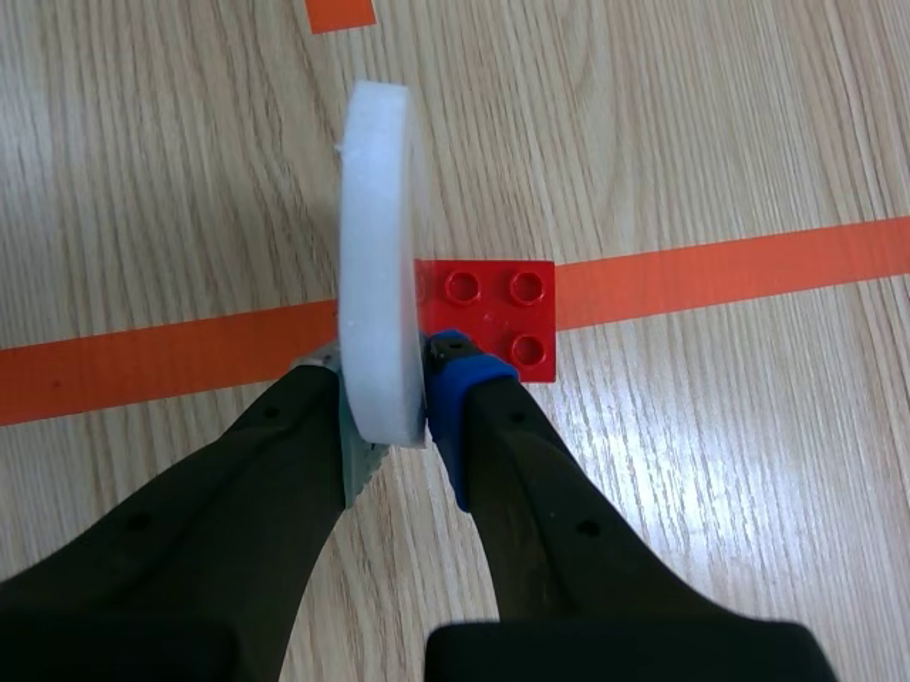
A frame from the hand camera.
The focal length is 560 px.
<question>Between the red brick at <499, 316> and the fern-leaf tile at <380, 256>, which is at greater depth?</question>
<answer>the red brick</answer>
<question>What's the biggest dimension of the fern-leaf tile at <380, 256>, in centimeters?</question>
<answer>about 6.2 cm</answer>
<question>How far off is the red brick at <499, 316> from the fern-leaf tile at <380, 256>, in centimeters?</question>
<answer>about 8.2 cm</answer>
